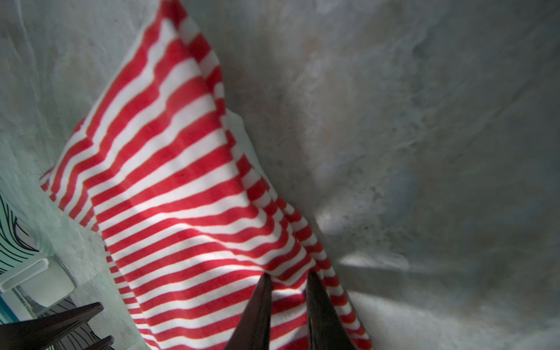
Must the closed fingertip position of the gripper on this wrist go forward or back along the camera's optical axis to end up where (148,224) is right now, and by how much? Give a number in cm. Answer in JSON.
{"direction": "forward", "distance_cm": 2.0}

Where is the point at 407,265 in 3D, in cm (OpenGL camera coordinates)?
(4.5, -3.3, -7.5)

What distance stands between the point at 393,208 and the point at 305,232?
3.6 cm

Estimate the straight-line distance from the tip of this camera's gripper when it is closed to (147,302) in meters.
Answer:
0.10

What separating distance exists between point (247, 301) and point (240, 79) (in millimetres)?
80

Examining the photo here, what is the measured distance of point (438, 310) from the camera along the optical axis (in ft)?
0.25

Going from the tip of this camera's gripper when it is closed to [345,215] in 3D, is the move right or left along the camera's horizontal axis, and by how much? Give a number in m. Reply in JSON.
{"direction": "right", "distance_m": 0.024}

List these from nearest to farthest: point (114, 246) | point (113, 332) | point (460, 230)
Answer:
1. point (460, 230)
2. point (114, 246)
3. point (113, 332)

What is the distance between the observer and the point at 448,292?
0.07 m

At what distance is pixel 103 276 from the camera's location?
28.0 cm

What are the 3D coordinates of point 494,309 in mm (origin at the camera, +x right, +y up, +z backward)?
(70, -44, -67)

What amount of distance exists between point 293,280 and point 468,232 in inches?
2.63

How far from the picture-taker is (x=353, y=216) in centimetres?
7.8

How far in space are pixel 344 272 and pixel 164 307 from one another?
0.380ft

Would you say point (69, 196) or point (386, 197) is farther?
point (69, 196)

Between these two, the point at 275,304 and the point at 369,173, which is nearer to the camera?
the point at 369,173

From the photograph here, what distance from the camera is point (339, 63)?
6.1cm

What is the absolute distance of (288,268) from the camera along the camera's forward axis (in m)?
0.09

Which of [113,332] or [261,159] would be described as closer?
[261,159]

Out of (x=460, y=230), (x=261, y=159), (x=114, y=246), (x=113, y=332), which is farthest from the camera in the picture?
(x=113, y=332)

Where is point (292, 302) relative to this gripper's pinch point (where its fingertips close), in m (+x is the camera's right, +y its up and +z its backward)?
(0.004, -0.008, -0.001)

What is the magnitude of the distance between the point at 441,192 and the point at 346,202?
0.098 feet

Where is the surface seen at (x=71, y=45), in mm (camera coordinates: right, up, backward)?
(-131, 72, -119)

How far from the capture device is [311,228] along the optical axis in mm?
88

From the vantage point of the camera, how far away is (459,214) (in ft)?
0.20

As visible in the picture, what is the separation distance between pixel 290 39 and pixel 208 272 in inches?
4.41

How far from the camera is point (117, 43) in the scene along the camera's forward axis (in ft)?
0.33
